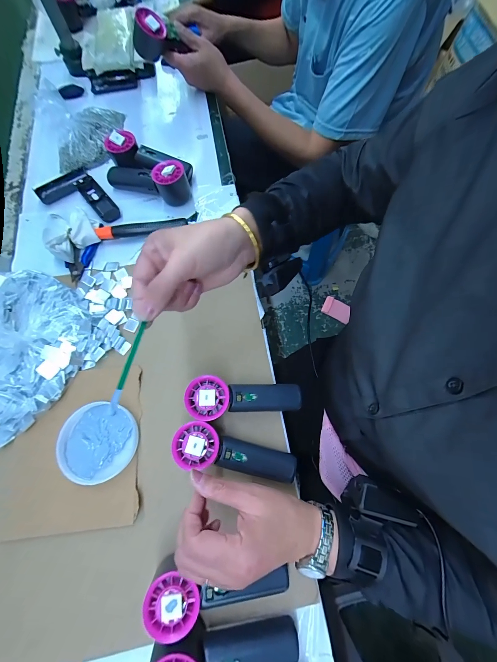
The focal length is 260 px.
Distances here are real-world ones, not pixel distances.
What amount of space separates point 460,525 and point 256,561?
157mm

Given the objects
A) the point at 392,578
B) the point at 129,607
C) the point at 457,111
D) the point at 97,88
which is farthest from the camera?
the point at 97,88

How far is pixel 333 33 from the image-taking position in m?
0.474

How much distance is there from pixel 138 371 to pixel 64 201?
1.207 feet

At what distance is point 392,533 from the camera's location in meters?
0.269

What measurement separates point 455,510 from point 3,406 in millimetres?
512

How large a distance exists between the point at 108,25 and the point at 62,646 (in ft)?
3.876

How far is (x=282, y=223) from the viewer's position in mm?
287

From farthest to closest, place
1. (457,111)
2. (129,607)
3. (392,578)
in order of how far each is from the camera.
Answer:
1. (129,607)
2. (392,578)
3. (457,111)

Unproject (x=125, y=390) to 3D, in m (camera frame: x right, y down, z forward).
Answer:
(-0.179, 0.086, 0.380)

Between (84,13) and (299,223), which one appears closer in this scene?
(299,223)

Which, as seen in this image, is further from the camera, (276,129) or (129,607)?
(276,129)

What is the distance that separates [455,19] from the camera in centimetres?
125.6

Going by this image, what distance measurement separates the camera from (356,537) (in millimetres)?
254

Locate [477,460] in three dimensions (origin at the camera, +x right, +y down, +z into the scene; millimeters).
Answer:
(142, 80, 161)

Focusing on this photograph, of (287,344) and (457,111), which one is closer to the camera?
(457,111)

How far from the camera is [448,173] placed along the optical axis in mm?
194

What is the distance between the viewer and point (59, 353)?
0.378m

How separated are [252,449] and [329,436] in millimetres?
146

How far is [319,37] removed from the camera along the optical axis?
525 millimetres

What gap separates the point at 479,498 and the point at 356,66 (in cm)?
65.5

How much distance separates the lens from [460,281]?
0.180 metres

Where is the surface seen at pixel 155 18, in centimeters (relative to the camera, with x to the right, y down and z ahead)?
(-17.7, -59.8, 49.7)
